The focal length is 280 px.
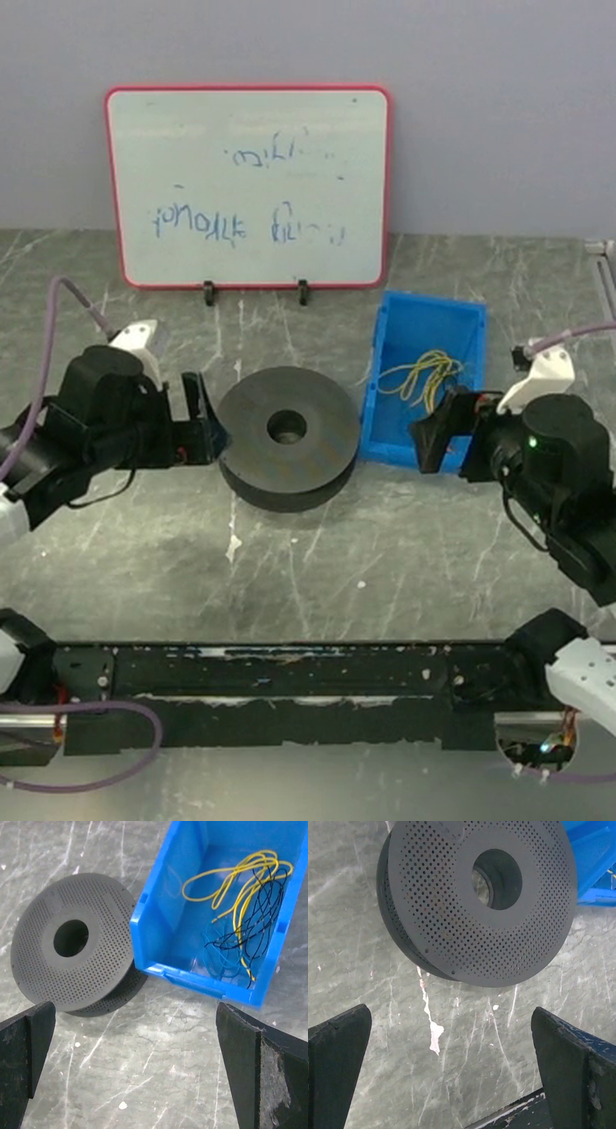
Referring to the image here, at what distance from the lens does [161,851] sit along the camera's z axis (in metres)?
0.308

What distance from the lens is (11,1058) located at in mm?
99

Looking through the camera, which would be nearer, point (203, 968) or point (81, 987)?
point (81, 987)

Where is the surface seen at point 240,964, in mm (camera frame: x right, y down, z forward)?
(110, -13, 361)

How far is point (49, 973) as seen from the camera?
0.368 metres

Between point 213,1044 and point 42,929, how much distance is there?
0.927 ft

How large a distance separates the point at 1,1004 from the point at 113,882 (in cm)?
28.1

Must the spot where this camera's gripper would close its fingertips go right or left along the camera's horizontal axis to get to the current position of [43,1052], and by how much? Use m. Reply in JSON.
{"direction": "left", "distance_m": 0.042}

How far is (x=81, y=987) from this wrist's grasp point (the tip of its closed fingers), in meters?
0.216

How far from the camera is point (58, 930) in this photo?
38.5cm

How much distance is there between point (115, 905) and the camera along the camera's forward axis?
36.5 centimetres

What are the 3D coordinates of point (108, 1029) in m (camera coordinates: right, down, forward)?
(-0.065, 0.078, 0.395)

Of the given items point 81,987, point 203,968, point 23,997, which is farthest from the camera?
point 23,997

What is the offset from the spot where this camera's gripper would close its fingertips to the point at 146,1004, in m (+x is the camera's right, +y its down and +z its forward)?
(-0.001, 0.023, 0.240)

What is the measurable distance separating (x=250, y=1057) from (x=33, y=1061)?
0.089 metres

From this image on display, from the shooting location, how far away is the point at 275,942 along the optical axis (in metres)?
0.251

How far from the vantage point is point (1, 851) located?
562mm

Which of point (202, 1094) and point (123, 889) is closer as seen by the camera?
point (202, 1094)

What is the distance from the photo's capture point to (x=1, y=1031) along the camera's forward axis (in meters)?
0.096

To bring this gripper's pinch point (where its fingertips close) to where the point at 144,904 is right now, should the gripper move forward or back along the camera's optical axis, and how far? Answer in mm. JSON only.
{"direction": "forward", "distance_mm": 149}

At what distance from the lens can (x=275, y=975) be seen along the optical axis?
13.85 inches

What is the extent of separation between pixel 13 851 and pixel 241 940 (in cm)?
48.6

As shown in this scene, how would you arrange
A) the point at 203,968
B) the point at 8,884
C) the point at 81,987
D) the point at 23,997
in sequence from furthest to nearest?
the point at 8,884, the point at 23,997, the point at 203,968, the point at 81,987

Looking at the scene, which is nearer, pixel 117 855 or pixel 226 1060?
pixel 226 1060

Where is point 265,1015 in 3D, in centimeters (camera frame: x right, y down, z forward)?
(13.5, 5.0, 34.3)

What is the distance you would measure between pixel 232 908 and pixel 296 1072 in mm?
338

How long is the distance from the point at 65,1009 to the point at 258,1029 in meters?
0.290
